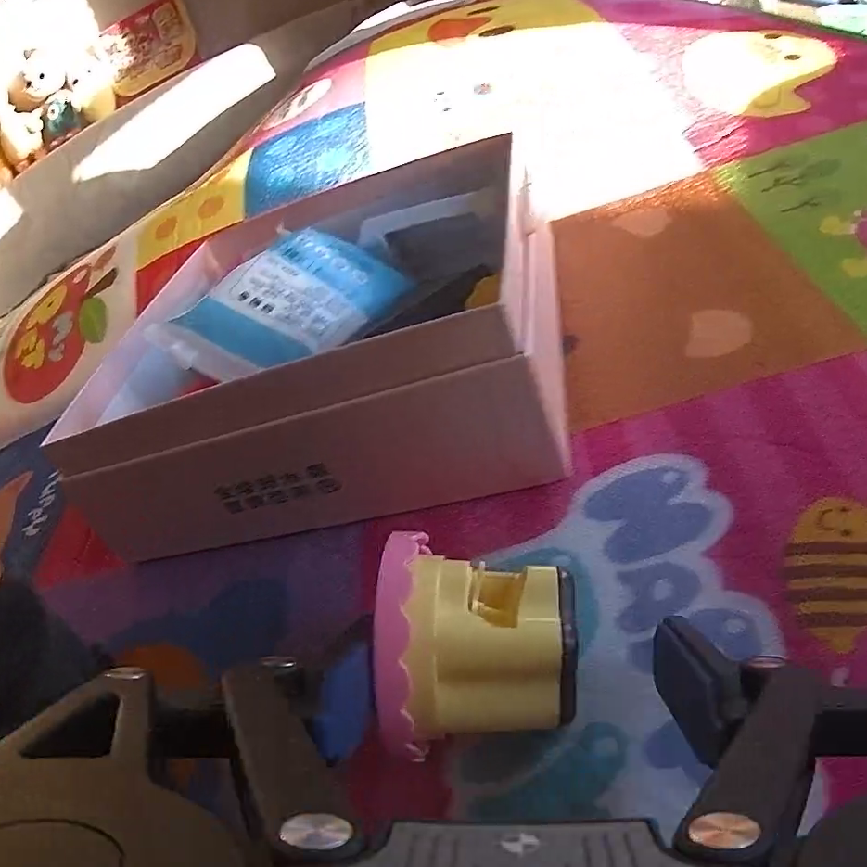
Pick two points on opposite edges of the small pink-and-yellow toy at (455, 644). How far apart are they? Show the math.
Real size ~ 3.7 cm
Opposite edges: (373, 644), (577, 644)
Apparent size = 577 - 373 = 204 px
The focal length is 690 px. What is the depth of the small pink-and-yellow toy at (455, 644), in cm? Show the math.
Depth = focal length * real size / apparent size = 690 * 3.7 / 204 = 12.5 cm
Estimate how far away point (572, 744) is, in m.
0.163
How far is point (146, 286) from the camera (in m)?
0.448
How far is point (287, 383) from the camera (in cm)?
20.8
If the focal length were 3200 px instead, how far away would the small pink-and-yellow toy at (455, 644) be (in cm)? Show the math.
Depth = focal length * real size / apparent size = 3200 * 3.7 / 204 = 58.0 cm
